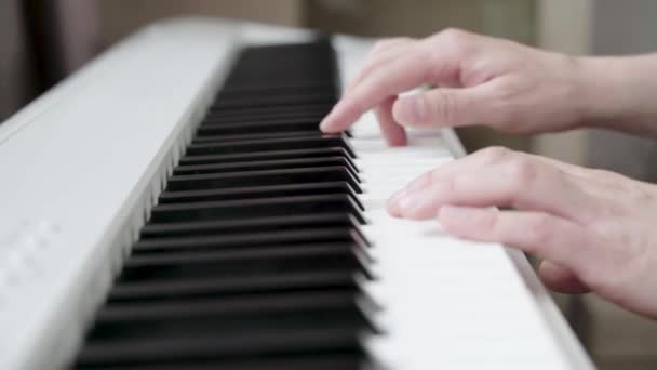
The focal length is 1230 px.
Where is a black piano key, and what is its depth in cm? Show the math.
Pixel: (228, 308)
Edge pixels: (96, 317), (373, 304)
Size in the image = √((373 - 96)² + (317 - 304)²) = 277 px
Actual size ≈ 9.3 cm
Depth = focal length · actual size / size in the image = 1230 · 9.3 / 277 = 41.3 cm
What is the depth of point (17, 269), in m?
0.419
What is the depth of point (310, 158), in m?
0.546
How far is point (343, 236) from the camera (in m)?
0.455
